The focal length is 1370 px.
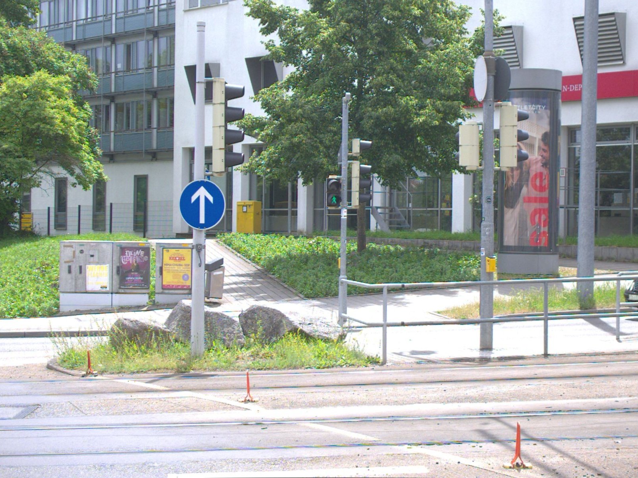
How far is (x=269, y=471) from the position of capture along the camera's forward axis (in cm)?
910

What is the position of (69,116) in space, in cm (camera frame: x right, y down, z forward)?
(-899, -439, 4927)

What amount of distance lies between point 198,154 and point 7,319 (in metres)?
26.5

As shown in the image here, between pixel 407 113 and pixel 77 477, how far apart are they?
78.3ft

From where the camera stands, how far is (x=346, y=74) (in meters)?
32.8

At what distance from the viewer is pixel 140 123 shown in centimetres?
7036

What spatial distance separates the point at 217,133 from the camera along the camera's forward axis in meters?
53.7

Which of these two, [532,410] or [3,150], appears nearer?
[532,410]

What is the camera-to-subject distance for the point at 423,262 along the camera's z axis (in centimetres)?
3321

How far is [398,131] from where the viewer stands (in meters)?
32.9

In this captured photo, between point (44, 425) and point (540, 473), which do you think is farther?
point (44, 425)

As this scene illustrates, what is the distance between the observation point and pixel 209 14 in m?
54.1

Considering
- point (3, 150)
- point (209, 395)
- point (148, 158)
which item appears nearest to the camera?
point (209, 395)

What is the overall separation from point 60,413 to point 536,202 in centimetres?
2061

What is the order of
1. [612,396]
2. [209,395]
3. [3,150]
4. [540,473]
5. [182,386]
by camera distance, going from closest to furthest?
1. [540,473]
2. [612,396]
3. [209,395]
4. [182,386]
5. [3,150]

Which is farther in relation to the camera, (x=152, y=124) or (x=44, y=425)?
(x=152, y=124)

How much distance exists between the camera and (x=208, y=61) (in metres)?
53.9

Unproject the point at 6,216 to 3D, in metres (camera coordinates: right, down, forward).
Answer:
(-11.54, -0.81, 50.35)

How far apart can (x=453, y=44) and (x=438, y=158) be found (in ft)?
13.7

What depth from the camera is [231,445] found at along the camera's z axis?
10298 mm

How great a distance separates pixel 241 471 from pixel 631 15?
106 feet

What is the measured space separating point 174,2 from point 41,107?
20604 millimetres

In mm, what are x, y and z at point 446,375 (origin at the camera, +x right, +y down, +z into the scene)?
(1415, 1502, 15180)
